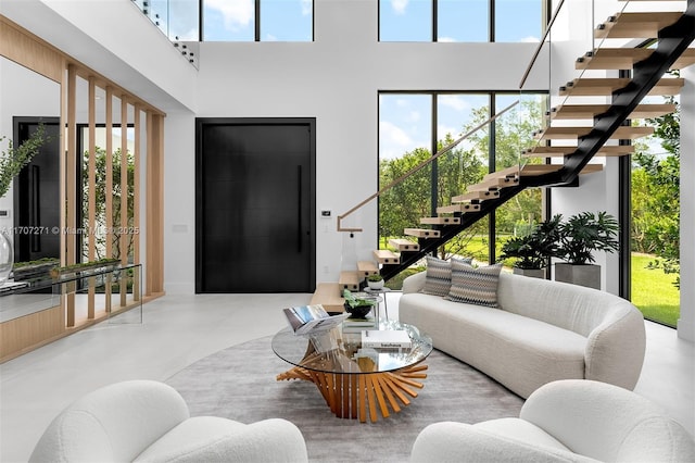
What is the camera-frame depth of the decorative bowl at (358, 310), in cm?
306.8
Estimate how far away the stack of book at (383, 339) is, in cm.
264.8
